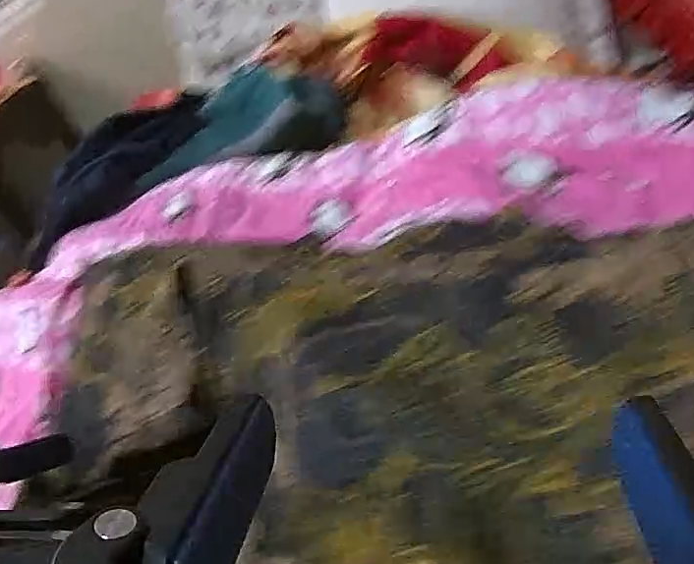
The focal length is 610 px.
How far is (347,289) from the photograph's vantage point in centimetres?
27.4

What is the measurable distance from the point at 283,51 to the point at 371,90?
201mm

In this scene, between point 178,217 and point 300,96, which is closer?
point 178,217

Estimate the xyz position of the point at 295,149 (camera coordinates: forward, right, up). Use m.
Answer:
(0.681, -0.061, 0.150)

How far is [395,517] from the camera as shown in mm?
209

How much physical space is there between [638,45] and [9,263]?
2.58 meters

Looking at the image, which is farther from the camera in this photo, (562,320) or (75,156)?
(75,156)

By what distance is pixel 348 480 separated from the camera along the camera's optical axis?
8.94 inches

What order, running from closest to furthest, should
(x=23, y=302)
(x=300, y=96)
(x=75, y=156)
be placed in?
(x=23, y=302) → (x=300, y=96) → (x=75, y=156)

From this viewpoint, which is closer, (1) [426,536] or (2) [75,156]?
(1) [426,536]

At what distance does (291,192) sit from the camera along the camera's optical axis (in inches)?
21.53

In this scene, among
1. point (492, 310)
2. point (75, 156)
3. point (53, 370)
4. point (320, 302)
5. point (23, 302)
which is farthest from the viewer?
point (75, 156)

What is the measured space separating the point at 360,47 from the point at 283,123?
0.13 meters

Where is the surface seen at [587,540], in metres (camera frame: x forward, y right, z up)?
(0.163, 0.071, -0.081)

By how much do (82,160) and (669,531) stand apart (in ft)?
2.68

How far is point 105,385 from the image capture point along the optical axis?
1.188ft

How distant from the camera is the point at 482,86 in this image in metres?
0.45

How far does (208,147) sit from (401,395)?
55.2 cm

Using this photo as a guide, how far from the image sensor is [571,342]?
19.7cm

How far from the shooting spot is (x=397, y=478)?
0.701ft

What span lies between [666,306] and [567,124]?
23.2 centimetres

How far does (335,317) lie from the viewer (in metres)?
0.26

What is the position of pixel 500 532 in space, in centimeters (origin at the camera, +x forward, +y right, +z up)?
(18.3, 4.8, -8.3)
